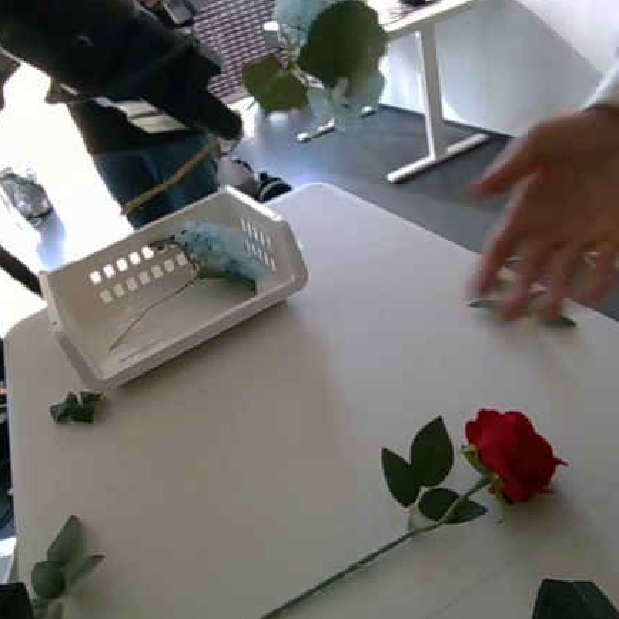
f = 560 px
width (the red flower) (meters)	0.056
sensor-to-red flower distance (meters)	0.485
